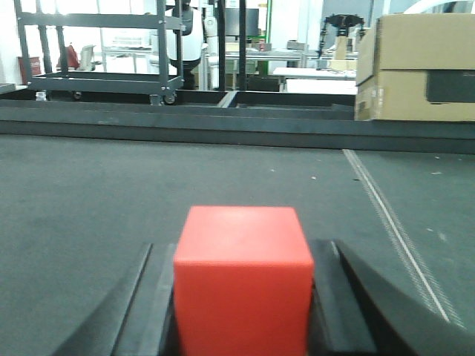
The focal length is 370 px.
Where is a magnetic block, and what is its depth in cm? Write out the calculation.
Position in the image: (243, 285)
Opposite edges: (174, 280), (312, 280)
Size in pixels = 312 - 174 = 138 px
Real size ~ 3.4 cm
Depth = focal length * real size / size in pixels = 370 * 3.4 / 138 = 9.1 cm
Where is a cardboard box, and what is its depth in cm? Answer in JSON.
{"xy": [415, 70], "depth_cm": 89.1}
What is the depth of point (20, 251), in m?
0.533
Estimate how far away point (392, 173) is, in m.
0.820
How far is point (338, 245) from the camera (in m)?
0.108
